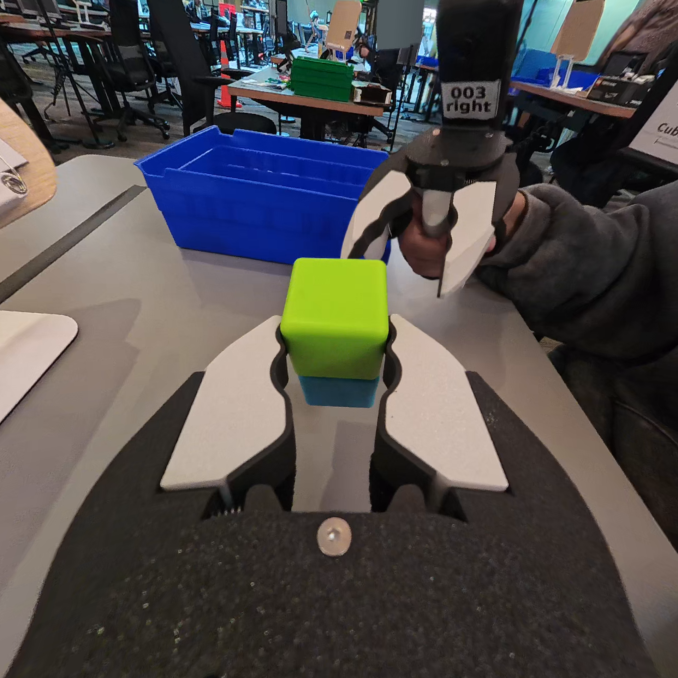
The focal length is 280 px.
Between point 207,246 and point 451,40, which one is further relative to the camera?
point 207,246

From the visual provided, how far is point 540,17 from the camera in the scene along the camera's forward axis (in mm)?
3559

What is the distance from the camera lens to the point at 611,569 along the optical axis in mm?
49

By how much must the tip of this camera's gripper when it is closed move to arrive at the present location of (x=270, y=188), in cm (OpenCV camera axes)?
(-7.2, -15.3, 16.2)

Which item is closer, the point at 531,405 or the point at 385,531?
the point at 385,531

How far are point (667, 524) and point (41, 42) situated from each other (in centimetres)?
387.2

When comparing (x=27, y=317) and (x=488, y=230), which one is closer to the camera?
(x=488, y=230)

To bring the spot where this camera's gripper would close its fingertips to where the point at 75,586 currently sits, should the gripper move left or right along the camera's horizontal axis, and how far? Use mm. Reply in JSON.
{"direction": "left", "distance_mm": 42}

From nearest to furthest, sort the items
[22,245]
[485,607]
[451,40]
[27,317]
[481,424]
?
1. [485,607]
2. [481,424]
3. [451,40]
4. [27,317]
5. [22,245]

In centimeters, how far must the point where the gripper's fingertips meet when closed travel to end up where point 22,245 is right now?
45.6

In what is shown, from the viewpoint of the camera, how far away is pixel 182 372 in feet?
0.832

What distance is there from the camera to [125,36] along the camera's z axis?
2407 mm

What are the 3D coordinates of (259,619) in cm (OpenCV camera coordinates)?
(-1.1, 4.0, 4.0)

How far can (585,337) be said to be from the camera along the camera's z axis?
1.250 ft

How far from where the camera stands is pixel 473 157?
205mm

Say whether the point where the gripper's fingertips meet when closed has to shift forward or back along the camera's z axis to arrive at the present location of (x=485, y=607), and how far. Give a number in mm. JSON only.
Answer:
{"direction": "back", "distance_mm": 102}

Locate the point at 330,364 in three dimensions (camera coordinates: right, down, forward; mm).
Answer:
(-4, 11, 125)

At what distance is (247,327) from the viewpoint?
300 millimetres

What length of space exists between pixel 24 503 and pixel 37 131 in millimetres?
3760

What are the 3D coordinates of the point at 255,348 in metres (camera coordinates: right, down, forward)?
(-0.030, 0.003, 0.102)

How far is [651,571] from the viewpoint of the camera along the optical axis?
189 millimetres

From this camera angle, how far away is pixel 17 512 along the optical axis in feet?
0.567

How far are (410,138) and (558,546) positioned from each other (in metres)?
4.924

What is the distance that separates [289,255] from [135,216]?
0.847 feet

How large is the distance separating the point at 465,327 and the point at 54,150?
360.7 centimetres

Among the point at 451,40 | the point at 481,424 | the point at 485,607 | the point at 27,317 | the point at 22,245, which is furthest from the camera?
the point at 22,245

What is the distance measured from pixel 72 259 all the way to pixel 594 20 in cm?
270.1
